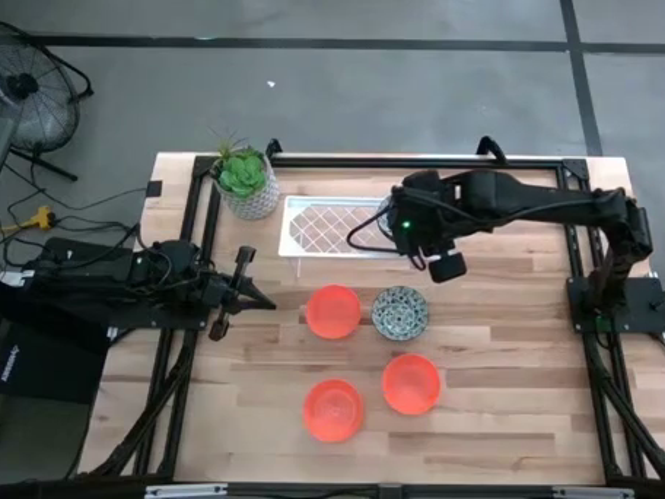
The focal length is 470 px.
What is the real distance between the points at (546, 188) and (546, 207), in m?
0.030
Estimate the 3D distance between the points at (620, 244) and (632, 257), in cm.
4.4
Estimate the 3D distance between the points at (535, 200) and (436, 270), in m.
0.216
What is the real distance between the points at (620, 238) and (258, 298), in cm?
61.9
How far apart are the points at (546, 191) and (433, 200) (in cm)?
15.3
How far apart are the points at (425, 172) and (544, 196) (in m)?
0.220
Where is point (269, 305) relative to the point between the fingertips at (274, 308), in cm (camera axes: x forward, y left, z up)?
-0.7, 0.9, 0.7
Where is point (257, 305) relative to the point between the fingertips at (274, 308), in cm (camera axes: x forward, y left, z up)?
-1.2, 3.0, 0.7
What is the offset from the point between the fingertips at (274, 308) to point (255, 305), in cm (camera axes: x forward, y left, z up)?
-1.2, 3.3, 0.7
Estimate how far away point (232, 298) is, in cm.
87.8
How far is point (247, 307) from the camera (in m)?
0.869
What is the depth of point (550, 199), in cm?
63.3
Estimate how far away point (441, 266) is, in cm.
77.8
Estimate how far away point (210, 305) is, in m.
0.802
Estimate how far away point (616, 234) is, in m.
0.659
